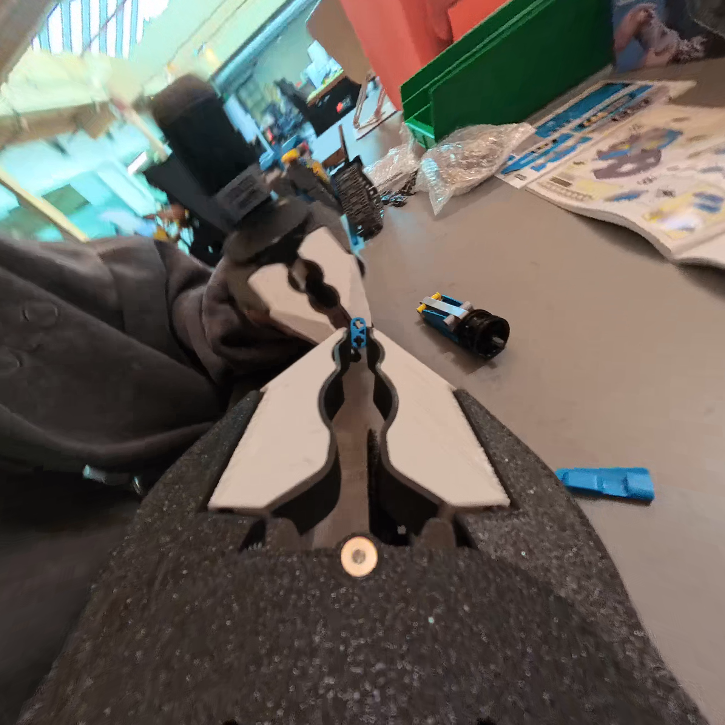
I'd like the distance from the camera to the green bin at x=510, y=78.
15.6 inches
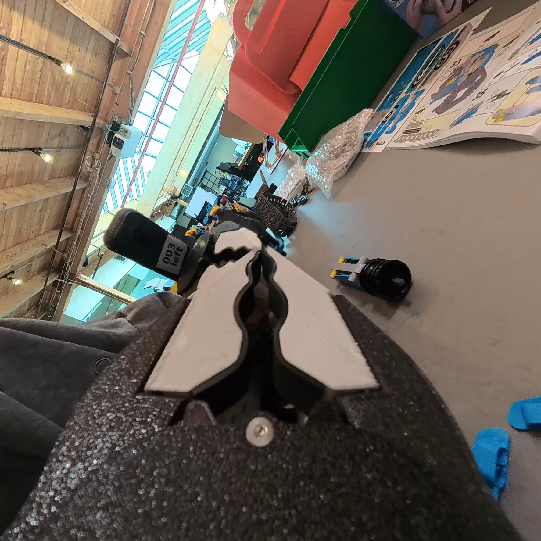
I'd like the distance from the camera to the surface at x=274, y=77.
23.1 inches
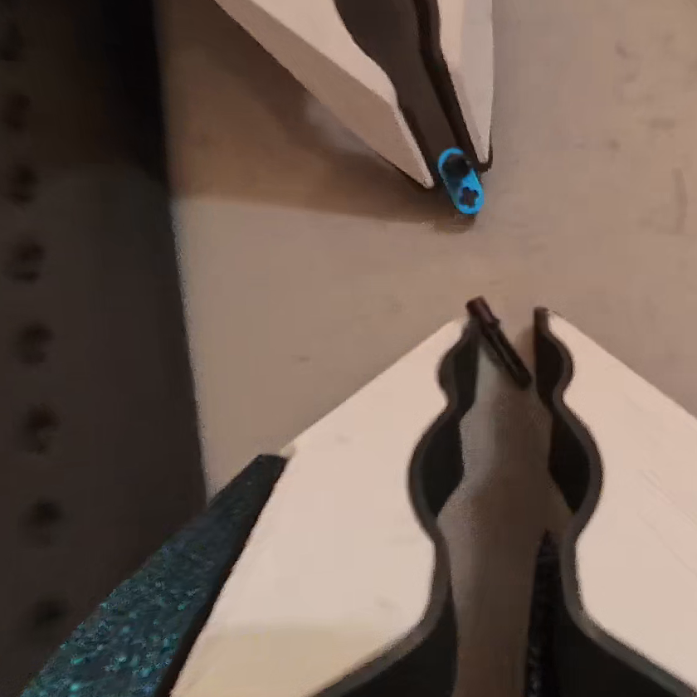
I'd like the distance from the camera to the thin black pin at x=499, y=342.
6.0 inches
